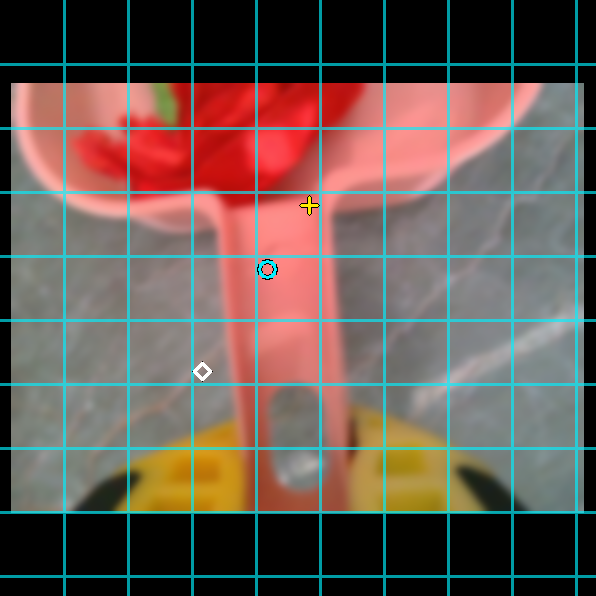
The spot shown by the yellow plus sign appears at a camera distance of 8.4 centimeters.
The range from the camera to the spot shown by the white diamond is 12.8 centimeters.
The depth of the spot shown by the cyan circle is 8.5 centimeters.
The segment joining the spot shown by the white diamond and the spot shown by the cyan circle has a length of 6.1 centimeters.
